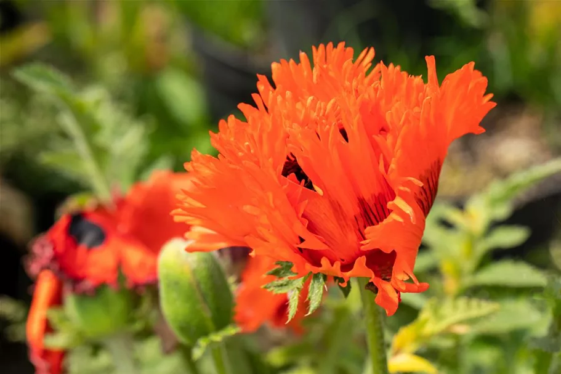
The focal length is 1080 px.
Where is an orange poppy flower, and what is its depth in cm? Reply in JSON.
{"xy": [334, 166], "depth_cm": 37.3}
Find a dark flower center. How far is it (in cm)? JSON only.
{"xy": [85, 231], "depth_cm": 50.8}
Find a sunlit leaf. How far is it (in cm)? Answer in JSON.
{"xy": [316, 292], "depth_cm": 37.6}
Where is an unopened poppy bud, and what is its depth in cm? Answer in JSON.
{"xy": [193, 292], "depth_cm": 44.2}
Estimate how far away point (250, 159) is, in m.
0.374
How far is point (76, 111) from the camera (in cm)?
53.8
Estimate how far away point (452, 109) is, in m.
0.375
